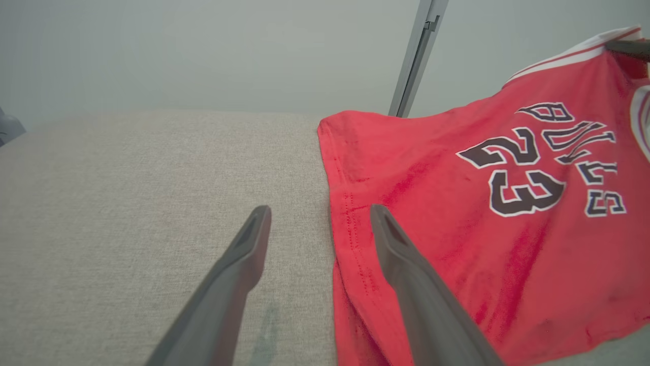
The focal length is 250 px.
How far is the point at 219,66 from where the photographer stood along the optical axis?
56.2 cm

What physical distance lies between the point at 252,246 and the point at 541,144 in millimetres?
279

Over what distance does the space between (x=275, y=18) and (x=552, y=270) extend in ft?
2.010

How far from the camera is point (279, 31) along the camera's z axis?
53.9 centimetres

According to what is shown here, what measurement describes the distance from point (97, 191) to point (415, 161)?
27.6 centimetres

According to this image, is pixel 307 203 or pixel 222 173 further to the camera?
pixel 222 173

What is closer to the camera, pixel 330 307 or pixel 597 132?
pixel 330 307

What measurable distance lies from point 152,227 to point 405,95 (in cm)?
70.4

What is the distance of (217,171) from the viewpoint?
23.5 centimetres

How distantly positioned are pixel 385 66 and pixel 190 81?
1.545 ft

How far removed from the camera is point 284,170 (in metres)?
0.245

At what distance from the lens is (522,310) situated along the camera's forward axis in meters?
0.141

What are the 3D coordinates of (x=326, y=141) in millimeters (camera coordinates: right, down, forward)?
(1, -60, 288)

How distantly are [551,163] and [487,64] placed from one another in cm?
60.8

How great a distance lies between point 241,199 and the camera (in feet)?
0.682

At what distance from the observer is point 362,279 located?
15.7 cm

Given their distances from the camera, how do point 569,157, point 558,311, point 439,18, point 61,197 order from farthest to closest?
point 439,18
point 569,157
point 61,197
point 558,311

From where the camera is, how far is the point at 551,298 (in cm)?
14.4

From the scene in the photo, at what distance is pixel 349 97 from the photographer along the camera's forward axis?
664mm

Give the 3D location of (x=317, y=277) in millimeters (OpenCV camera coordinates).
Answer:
(-5, 54, 163)

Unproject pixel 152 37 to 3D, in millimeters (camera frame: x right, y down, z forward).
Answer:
(-358, -325, 504)

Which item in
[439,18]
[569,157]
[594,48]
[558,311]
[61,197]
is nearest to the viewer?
[558,311]

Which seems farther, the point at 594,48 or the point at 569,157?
the point at 594,48
